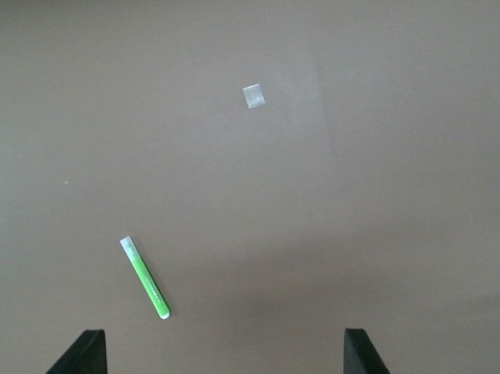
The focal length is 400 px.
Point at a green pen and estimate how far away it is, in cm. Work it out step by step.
Pixel: (143, 279)
Endpoints: (124, 238), (167, 317)
Span in pixels = sqrt((167 - 124)^2 + (317 - 238)^2) = 90 px
Actual span: about 13.2 cm
Distance from the camera = focal length * actual span / span in pixels = 400 * 13.2 / 90 = 58.7 cm
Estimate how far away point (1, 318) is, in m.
0.612
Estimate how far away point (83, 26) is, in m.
0.573
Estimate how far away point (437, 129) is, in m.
0.547
